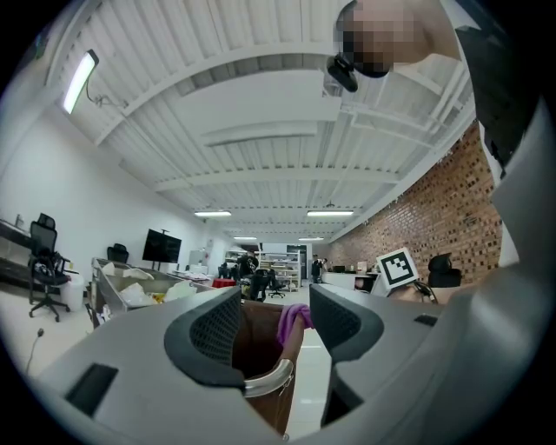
Distance between the point at (352, 228) and the point at (223, 283) please
Use meters. Digits only.
=> 4.47
Which is nearer in depth, the point at (230, 269) or the point at (231, 200)?
=> point at (231, 200)
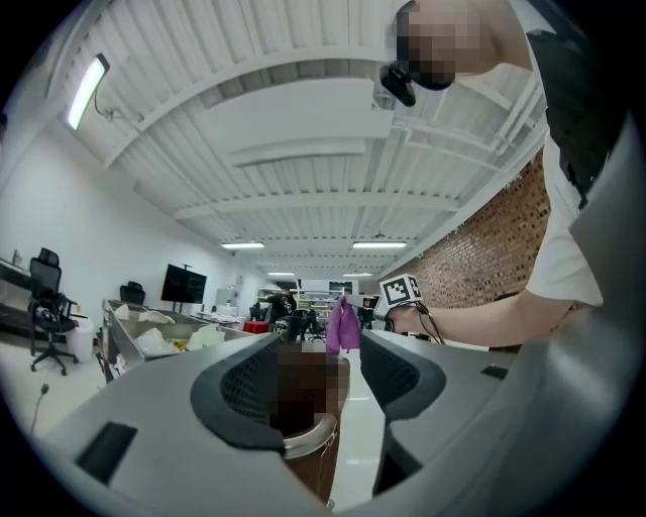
Distance between the point at (224, 217) and the point at (245, 280) please
Use meters. Digits only.
=> 2.99
Which is nearer in depth, the point at (266, 177) or the point at (294, 203)?
=> point at (266, 177)
